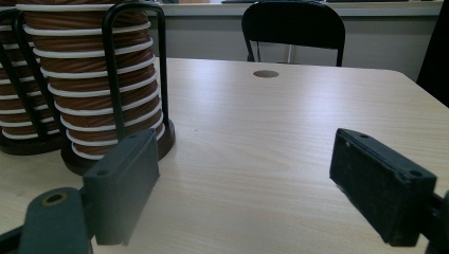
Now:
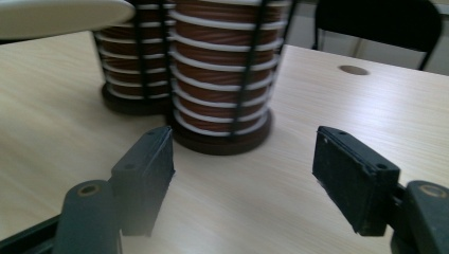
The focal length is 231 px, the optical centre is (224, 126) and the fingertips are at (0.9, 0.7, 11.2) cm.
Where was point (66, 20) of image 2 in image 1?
out of view
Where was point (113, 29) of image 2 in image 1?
out of view
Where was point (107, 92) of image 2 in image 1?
[2, 136]
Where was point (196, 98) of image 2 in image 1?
[79, 127]
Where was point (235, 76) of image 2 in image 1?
[106, 99]
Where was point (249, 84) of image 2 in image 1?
[126, 104]
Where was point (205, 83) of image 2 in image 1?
[82, 110]
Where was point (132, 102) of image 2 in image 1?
[28, 141]
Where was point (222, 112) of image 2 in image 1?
[107, 135]
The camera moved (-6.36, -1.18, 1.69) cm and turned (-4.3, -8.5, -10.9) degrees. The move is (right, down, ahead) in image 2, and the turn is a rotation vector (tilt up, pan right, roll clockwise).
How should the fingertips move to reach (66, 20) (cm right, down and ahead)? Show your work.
Match in image 1: out of view, so can't triangulate
Depth ~ 12.1 cm
Right of the camera = (x - centre x) * depth / focal length = (66 - 224) * 12.1 / 231 = -8.3 cm
Down from the camera = (y - centre y) * depth / focal length = (20 - 126) * 12.1 / 231 = -5.6 cm
Offset = (right, down, depth) - fingertips = (-8.3, -5.6, 12.1) - (0.9, 0.7, 11.2) = (-9.2, -6.3, 0.9) cm
Would the fingertips close on that exact spot? no
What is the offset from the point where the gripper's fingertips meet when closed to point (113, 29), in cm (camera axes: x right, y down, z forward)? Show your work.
Match in image 1: out of view, so can't triangulate
Depth ~ 20.1 cm
Right of the camera ~ -9.7 cm
Down from the camera ~ -8.6 cm
Offset = (right, down, depth) - fingertips = (-9.7, -8.6, 20.1) - (0.9, 0.7, 11.2) = (-10.6, -9.3, 8.9) cm
Would the fingertips close on that exact spot? no
